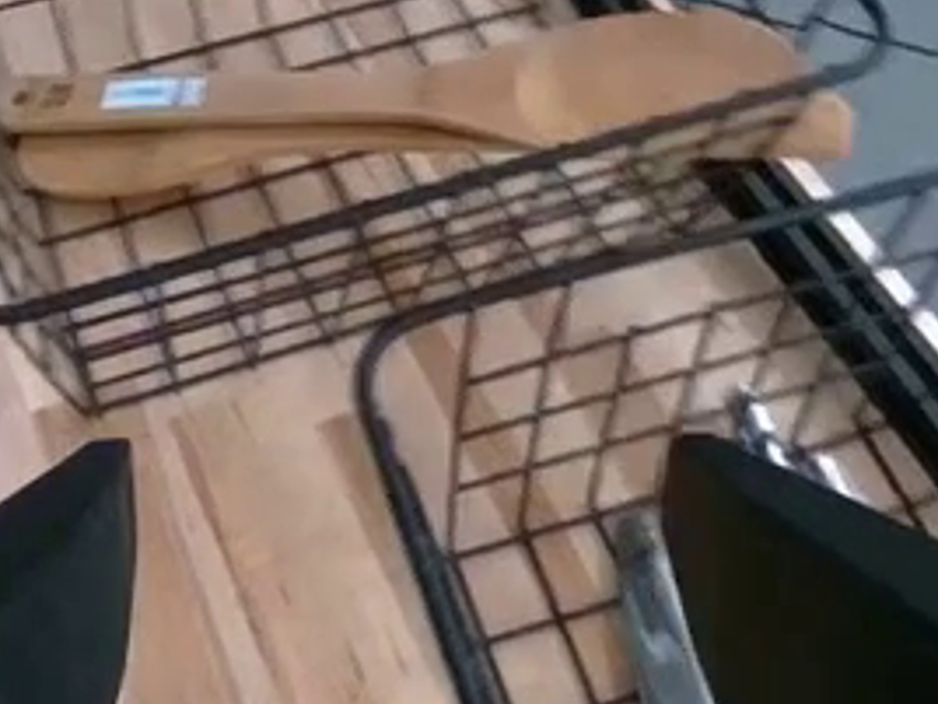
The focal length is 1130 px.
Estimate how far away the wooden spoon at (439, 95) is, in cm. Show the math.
Actual size ≈ 25.7 cm
Edges: (88, 132), (798, 58)
Apparent size = √((798 − 88)² + (132 − 58)²) = 714 px
Depth = focal length × actual size ÷ apparent size = 1130 × 25.7 ÷ 714 = 40.7 cm
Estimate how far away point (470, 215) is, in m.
0.442
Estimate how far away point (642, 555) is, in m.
0.365
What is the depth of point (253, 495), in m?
0.382
